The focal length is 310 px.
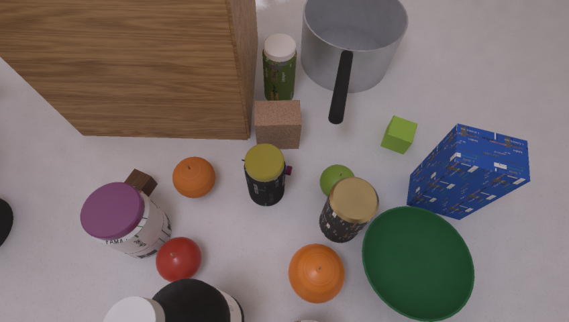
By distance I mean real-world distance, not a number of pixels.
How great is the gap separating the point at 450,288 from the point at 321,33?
57.6 centimetres

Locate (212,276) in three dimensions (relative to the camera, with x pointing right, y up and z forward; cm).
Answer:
(-11.1, -17.7, 47.1)

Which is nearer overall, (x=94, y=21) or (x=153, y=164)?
(x=94, y=21)

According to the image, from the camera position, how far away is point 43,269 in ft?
1.544

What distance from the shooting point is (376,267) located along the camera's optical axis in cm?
47.5

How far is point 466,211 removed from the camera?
1.599ft

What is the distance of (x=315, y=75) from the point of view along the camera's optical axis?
63.5cm

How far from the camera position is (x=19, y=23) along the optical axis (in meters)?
0.360

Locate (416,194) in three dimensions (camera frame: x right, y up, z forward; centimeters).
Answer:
(21.3, -5.4, 49.6)

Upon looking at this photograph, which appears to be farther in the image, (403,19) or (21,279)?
(403,19)

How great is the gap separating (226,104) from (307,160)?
7.06 inches

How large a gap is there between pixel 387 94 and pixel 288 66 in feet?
0.789

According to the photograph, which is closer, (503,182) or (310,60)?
(503,182)

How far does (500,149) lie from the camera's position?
1.292 ft

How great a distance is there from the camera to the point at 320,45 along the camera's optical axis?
1.844 ft

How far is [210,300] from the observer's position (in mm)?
273

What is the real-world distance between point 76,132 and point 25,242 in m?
0.208
